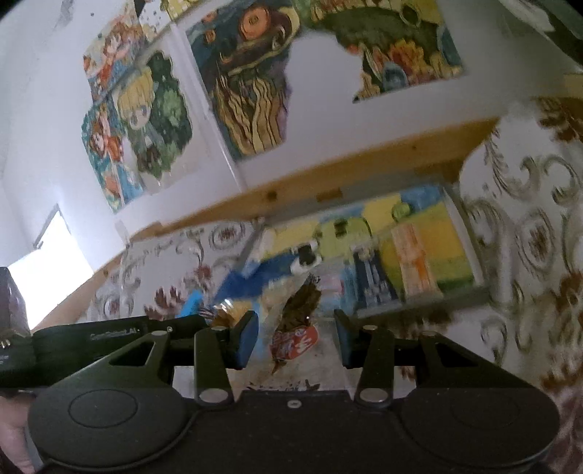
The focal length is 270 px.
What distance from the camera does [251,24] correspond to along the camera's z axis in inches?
16.46

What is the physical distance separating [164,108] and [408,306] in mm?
688

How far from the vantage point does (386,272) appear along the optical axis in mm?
301

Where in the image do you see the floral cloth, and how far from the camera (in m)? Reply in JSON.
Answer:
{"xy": [528, 237], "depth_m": 0.219}

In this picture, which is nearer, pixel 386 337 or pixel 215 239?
pixel 386 337

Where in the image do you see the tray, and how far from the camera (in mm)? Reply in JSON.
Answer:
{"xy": [419, 303], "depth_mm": 245}

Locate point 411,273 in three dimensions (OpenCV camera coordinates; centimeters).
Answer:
(12.5, 2.3, 27.4)

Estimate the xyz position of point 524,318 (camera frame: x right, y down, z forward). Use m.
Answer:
(0.229, 0.067, 0.192)

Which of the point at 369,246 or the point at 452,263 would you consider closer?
the point at 452,263

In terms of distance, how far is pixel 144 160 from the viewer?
661 mm

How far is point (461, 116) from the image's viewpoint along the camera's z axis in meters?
0.40

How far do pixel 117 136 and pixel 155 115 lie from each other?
0.19 m

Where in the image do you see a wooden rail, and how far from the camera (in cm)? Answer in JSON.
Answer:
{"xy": [364, 171], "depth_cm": 45.8}

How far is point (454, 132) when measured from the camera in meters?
0.37

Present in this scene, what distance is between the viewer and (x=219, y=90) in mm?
513

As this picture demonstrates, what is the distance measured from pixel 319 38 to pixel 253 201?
36.5 centimetres

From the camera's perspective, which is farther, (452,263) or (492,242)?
(452,263)

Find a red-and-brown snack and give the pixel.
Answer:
(297, 337)

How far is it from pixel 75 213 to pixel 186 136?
0.79m

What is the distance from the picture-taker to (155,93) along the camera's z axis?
55.2 cm

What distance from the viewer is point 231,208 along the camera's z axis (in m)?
0.57
